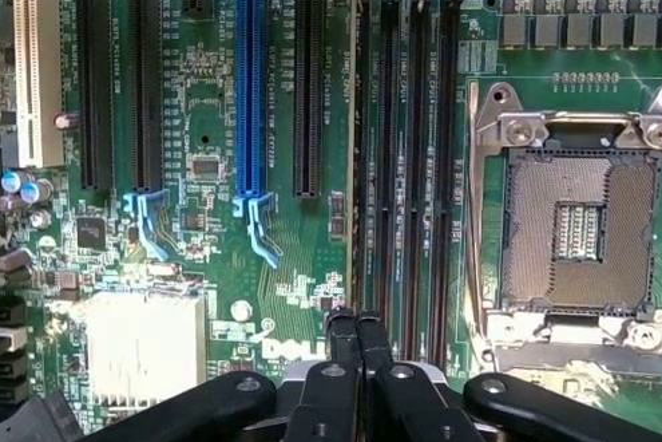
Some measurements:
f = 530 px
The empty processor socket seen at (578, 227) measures 48 mm across.
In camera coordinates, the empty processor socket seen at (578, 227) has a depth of 183 mm.
